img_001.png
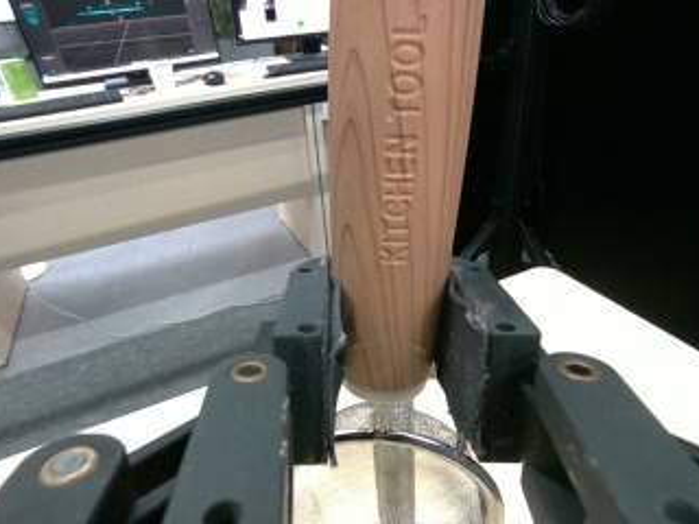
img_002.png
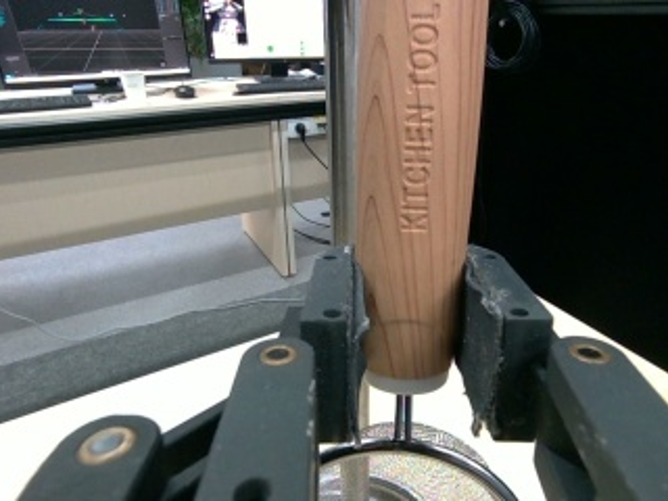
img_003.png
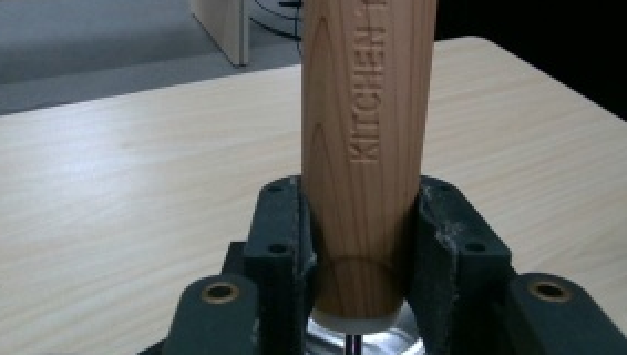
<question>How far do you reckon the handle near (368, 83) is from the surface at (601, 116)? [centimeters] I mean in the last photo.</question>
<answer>Close to 58 centimeters.</answer>
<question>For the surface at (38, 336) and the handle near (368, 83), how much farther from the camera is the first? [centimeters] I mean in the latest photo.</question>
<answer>19 centimeters farther.</answer>
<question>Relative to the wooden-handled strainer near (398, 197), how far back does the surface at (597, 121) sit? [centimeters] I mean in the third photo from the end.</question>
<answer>107 centimeters behind.</answer>
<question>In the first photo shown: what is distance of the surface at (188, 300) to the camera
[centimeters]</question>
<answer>About 183 centimeters.</answer>
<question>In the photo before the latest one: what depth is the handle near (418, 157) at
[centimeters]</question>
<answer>About 9 centimeters.</answer>
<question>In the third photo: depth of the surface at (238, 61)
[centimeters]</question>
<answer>191 centimeters from the camera.</answer>
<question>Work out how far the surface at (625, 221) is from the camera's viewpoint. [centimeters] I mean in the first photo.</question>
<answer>Around 114 centimeters.</answer>
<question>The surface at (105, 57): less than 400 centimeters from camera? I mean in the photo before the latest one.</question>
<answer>yes</answer>
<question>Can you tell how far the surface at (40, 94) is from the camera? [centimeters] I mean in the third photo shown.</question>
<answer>Roughly 163 centimeters.</answer>
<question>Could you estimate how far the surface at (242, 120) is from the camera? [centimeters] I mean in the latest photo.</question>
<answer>Roughly 47 centimeters from the viewpoint.</answer>
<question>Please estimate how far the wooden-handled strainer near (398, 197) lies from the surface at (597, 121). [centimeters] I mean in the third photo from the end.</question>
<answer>About 127 centimeters, straight-line.</answer>
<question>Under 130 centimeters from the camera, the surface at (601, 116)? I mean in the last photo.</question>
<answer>yes</answer>
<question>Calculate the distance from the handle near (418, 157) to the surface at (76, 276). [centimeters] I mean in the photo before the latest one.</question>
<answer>Straight line: 223 centimeters.</answer>
